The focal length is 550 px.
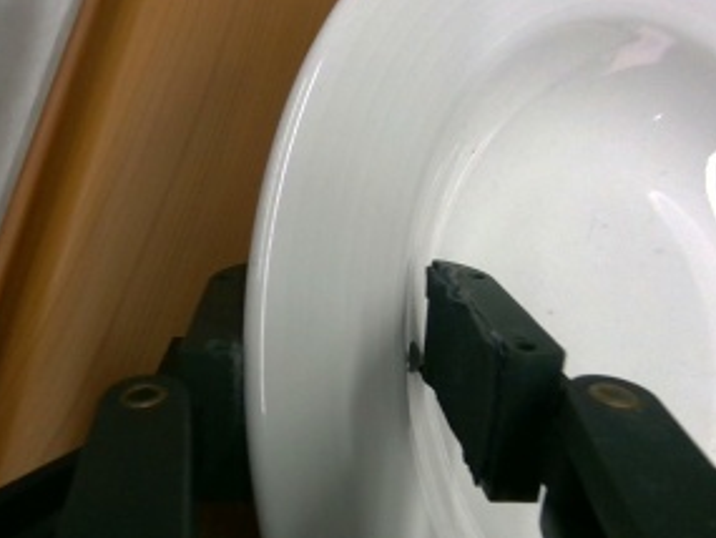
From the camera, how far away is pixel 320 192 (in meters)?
0.078

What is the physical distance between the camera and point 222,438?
71mm

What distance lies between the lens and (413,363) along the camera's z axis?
92mm

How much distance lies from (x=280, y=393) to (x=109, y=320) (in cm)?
4.7

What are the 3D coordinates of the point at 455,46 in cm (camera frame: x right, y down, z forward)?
(1.6, -3.6, 9.1)

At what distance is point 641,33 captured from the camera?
121mm

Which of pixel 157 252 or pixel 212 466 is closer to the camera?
pixel 212 466

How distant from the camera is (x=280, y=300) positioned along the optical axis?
0.073 metres

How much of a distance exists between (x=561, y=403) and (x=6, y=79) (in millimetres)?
104

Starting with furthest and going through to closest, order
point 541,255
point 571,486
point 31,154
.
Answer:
point 541,255
point 31,154
point 571,486

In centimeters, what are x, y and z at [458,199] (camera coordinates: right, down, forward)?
(2.0, -1.4, 11.3)

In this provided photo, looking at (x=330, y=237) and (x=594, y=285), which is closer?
(x=330, y=237)

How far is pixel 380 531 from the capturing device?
8.0 centimetres

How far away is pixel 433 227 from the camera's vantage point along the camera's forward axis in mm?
105

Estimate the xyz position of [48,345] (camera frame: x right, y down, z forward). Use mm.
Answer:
(-57, 14, 94)

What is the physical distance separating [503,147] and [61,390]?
9.9cm

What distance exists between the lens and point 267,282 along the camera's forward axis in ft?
0.238

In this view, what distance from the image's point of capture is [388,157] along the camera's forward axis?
0.277ft

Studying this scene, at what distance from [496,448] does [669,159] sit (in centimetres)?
10.8

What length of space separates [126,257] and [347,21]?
0.195 feet

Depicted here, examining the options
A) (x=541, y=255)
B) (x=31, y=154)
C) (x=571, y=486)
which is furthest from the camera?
(x=541, y=255)
